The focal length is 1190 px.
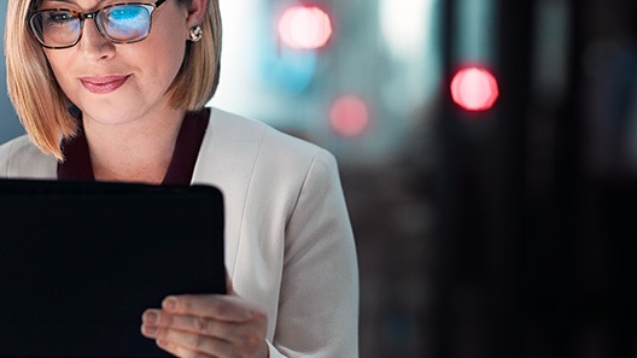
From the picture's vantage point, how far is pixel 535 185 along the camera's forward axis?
4.94m

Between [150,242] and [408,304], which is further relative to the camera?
[408,304]

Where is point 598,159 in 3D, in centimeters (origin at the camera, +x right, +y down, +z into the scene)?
(135, -9, 572)

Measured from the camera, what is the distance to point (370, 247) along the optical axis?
15.0 feet

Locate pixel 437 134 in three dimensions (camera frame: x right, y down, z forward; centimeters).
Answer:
(46, -17, 464)

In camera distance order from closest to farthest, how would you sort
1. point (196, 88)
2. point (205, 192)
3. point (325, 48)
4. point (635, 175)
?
point (205, 192), point (196, 88), point (325, 48), point (635, 175)

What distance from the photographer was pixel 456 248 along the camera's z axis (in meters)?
4.67

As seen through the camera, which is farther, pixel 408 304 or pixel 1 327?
pixel 408 304

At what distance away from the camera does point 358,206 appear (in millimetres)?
4471

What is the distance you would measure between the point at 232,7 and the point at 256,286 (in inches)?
17.1

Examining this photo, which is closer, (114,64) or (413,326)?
(114,64)

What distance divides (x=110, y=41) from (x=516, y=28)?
3907mm

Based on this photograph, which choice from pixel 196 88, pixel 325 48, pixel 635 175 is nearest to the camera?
pixel 196 88

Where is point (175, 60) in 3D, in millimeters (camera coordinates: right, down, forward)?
(-98, -81, 814)

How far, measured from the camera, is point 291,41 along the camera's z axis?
4097 mm

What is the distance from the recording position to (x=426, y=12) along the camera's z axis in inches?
179

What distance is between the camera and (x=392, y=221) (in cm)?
460

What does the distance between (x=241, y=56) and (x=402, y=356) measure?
329cm

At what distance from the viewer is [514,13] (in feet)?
14.9

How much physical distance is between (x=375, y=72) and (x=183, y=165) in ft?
12.2

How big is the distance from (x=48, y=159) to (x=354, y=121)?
3701 millimetres

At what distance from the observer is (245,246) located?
2.68ft

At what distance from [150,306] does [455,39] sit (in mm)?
3911
